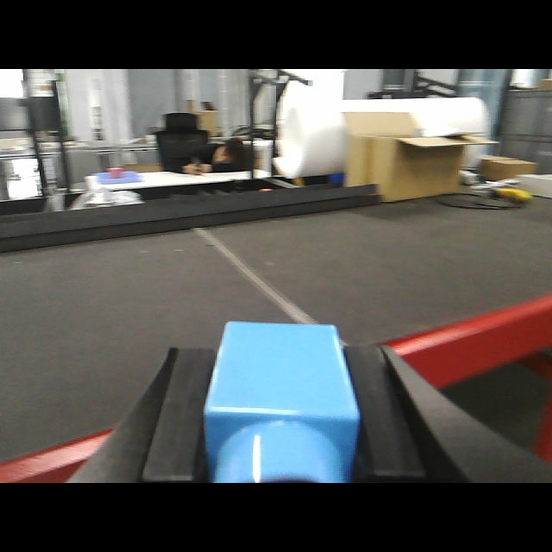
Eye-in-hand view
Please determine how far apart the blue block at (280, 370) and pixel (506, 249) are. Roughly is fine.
47 inches
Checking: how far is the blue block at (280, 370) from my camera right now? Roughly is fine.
4 inches
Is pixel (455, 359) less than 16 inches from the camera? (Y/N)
N
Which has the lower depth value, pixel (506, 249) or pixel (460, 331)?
pixel (460, 331)
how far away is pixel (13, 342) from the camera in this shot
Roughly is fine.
29 inches
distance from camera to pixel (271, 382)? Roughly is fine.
3 inches
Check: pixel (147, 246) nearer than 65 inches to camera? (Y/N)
Y
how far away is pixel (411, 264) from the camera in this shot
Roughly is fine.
41 inches
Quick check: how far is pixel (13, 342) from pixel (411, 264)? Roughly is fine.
33 inches
